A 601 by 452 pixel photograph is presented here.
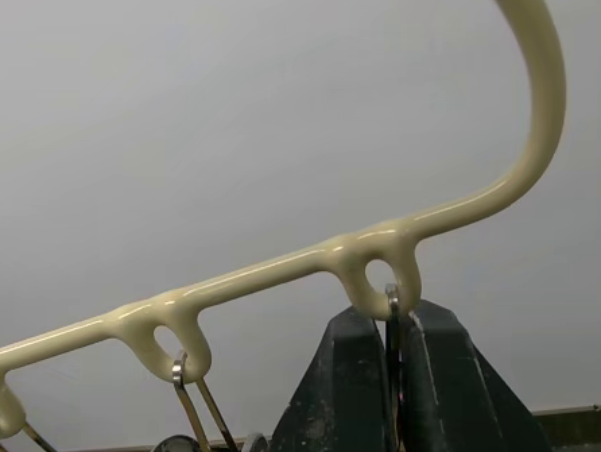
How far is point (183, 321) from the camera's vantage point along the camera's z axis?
0.313ft

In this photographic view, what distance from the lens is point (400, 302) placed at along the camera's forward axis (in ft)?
0.29

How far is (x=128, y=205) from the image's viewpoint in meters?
0.78

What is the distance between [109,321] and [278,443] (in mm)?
48

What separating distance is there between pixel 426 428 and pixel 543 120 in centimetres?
4.5

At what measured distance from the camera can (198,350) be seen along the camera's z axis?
0.325 feet

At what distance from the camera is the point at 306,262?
0.09 m

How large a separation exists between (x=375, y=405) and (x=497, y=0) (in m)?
0.05

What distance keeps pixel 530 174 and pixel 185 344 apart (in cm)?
6.7

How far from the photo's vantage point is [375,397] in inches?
2.67

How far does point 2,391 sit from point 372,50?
1.989 feet

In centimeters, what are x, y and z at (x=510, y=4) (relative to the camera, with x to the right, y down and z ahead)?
(2.6, -2.7, 6.5)

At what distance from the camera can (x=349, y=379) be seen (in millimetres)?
71

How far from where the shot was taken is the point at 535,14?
2.54 inches

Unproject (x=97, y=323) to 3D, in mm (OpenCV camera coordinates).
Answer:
(-38, 18, 101)

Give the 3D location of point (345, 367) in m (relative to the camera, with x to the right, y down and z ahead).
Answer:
(0.006, 0.020, 0.074)

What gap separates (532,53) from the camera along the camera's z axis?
6.7cm
